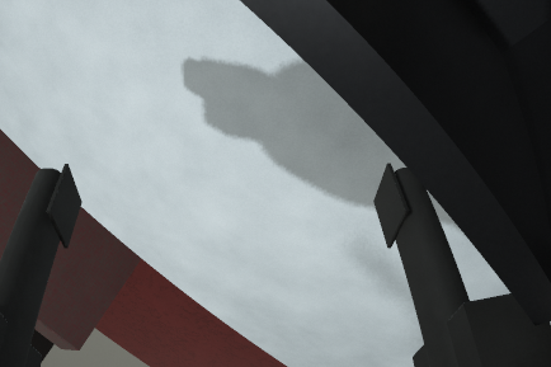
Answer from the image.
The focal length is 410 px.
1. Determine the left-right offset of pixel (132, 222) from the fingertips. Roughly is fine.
left 6 cm
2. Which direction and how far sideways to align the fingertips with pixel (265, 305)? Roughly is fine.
right 3 cm
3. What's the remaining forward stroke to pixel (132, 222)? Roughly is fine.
9 cm
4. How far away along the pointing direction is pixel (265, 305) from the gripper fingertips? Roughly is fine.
5 cm
